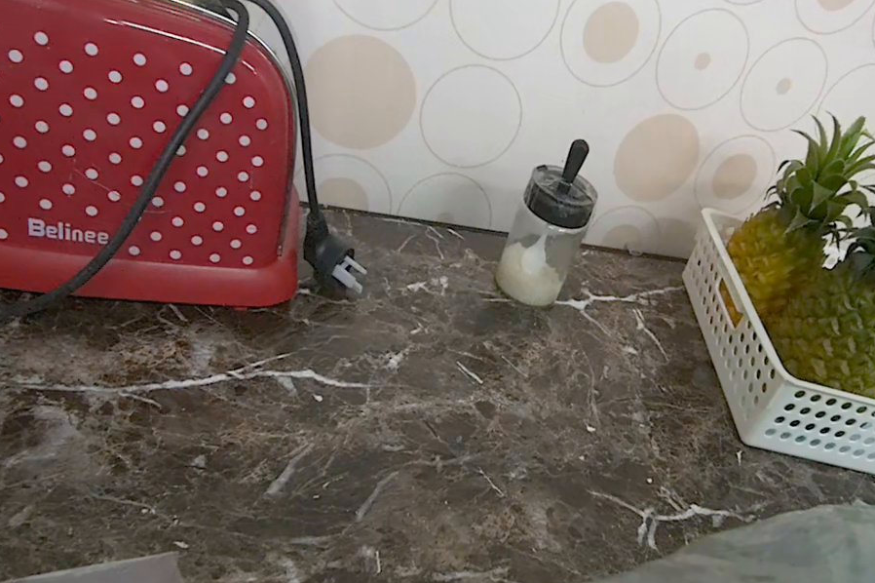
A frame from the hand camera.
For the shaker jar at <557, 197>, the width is 6cm.
